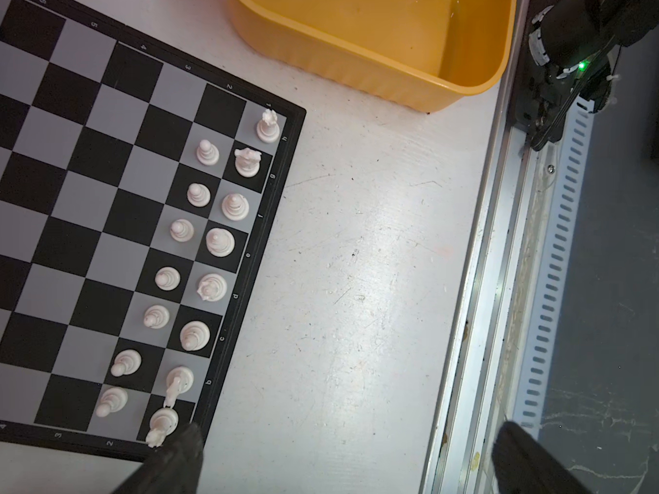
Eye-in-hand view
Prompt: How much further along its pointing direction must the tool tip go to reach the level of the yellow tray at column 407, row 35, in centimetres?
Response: 31.7 cm.

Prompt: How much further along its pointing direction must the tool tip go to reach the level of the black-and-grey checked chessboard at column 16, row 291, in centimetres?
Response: 12.7 cm.

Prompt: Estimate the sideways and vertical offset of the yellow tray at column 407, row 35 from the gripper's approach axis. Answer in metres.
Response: Right by 0.066 m / up by 0.127 m.

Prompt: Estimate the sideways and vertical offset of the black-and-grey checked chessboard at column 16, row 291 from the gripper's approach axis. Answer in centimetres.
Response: Left by 21.6 cm / down by 2.8 cm.

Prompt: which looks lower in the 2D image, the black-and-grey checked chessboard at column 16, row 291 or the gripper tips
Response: The gripper tips.

